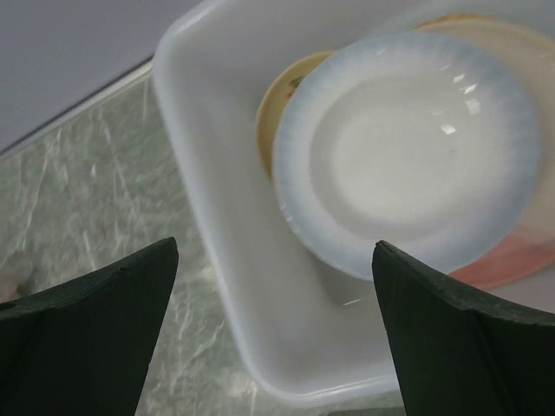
Q: Does the pink-edged plate at pixel (502, 264) sit beyond the 120 millimetres mark from the camera?
(A) No
(B) Yes
A: B
Q: How much farther from the camera is the spot at (134, 183) than the spot at (276, 234)?
(A) 75 millimetres
(B) 134 millimetres
(C) 42 millimetres
(D) 240 millimetres
A: B
Q: Would you say the cream plate at pixel (274, 113) lies more than 200 millimetres from where the camera is?
(A) No
(B) Yes
A: B
Q: please estimate depth for the spot at (284, 87)
(A) 699 millimetres
(B) 317 millimetres
(C) 471 millimetres
A: B
Q: Range to the spot at (274, 34)?
(A) 301 millimetres
(B) 1294 millimetres
(C) 2682 millimetres
(D) 624 millimetres
A: A
Q: How far off is the spot at (467, 81) from the pink-edged plate at pixel (502, 264)?
(A) 65 millimetres
(B) 291 millimetres
(C) 615 millimetres
(D) 138 millimetres
A: D
